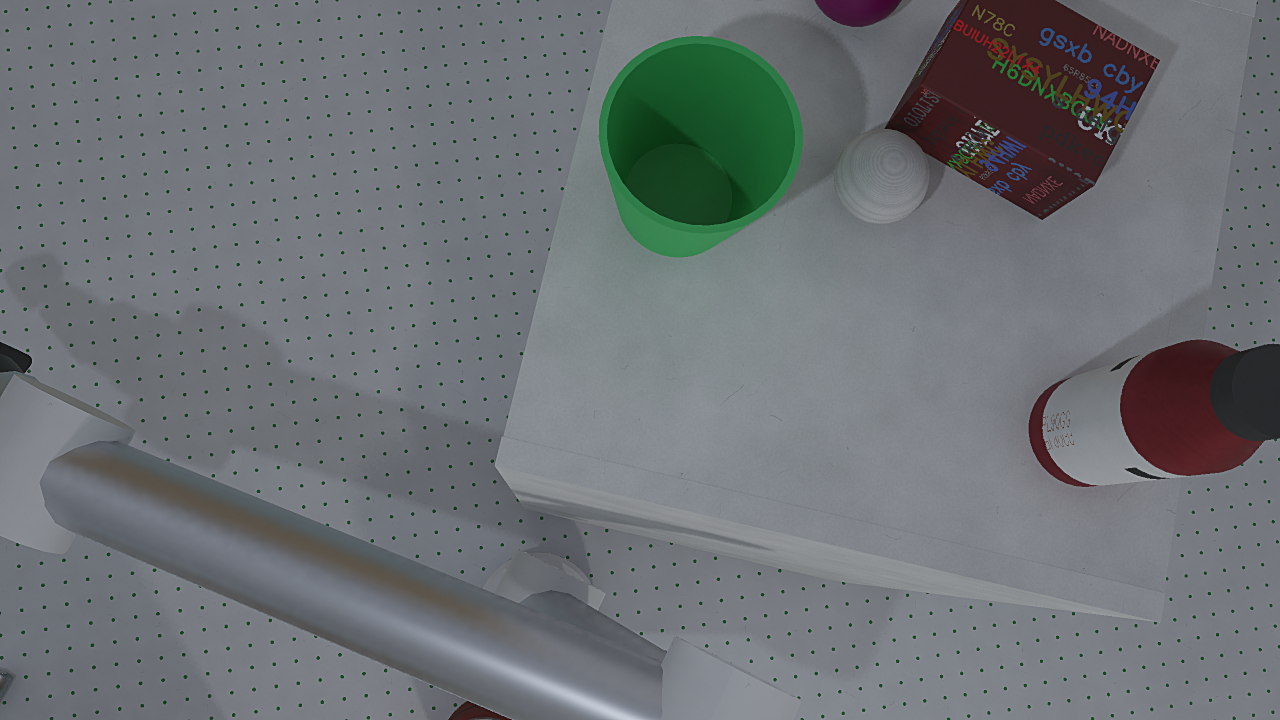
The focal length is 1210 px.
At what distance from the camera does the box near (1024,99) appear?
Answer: 48.8cm
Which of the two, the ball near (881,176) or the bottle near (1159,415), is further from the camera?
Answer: the ball
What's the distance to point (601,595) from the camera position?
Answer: 96.7cm
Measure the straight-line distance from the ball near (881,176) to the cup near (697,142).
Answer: 8.1cm
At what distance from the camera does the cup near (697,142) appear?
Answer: 52.3cm
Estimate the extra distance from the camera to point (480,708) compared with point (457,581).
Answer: 25.5cm
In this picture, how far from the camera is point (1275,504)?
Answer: 114.5cm
